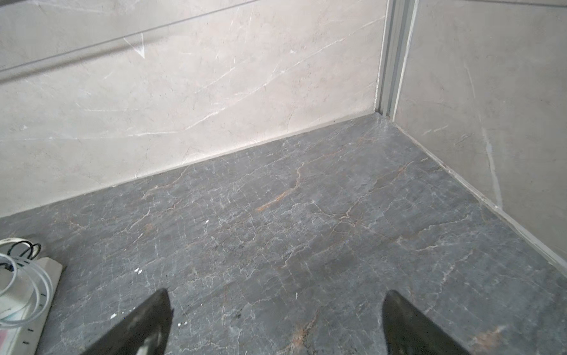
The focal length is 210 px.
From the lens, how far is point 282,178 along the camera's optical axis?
1.236 feet

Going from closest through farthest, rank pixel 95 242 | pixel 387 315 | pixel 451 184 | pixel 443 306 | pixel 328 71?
1. pixel 387 315
2. pixel 443 306
3. pixel 451 184
4. pixel 95 242
5. pixel 328 71

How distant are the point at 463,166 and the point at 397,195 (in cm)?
15.2

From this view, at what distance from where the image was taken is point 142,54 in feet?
1.145

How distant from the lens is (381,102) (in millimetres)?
486

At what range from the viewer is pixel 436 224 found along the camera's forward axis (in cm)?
27.3

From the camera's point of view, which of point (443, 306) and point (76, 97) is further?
point (76, 97)

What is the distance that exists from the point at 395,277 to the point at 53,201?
654mm

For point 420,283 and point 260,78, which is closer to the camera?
point 420,283

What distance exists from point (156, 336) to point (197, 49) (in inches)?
15.64

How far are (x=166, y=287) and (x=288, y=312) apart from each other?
0.161 meters

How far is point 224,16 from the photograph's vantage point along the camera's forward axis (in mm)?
342

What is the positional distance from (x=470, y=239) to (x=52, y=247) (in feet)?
2.033

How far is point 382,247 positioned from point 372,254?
0.015 meters

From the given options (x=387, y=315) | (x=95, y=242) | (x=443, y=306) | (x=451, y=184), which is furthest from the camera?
(x=95, y=242)

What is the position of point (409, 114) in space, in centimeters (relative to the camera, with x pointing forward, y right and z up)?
(45.2, 26.2, 12.3)

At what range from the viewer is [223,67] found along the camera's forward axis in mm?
386

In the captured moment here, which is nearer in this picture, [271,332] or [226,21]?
[271,332]

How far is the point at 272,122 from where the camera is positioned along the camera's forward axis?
18.56 inches

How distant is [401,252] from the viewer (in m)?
0.257

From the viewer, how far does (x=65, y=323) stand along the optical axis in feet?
0.860

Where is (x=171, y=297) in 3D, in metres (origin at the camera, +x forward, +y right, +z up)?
(0.263, -0.140, -0.139)

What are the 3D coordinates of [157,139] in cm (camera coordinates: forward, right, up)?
(43.9, -26.3, 7.4)
